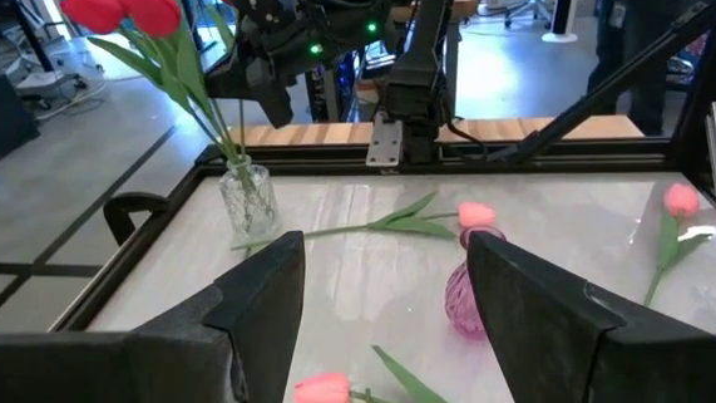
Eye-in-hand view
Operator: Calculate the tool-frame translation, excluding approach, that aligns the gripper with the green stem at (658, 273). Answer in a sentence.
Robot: The sideways and vertical offset from the gripper's axis to the green stem at (658, 273) is 12.3 inches to the right and 7.0 inches down.
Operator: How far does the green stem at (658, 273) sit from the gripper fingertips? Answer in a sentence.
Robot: The separation between the fingertips and the green stem at (658, 273) measures 17.6 inches.
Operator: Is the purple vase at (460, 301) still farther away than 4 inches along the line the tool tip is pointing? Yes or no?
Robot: Yes.
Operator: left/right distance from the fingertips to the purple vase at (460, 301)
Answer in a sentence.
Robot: The horizontal offset in the image from the tool tip to the purple vase at (460, 301) is 3.5 inches to the right.
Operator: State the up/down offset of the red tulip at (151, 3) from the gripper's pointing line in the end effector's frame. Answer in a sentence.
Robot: In the gripper's own frame, the red tulip at (151, 3)'s up/down displacement from the approach line is 3.2 inches up.
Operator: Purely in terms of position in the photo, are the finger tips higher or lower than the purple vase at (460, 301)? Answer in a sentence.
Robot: The finger tips are higher in the photo.
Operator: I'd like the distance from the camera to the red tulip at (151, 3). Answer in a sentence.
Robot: The depth of the red tulip at (151, 3) is 13.3 inches.
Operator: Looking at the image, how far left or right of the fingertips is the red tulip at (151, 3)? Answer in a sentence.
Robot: Relative to the jaws, the side-to-side position of the red tulip at (151, 3) is 7.0 inches to the left.
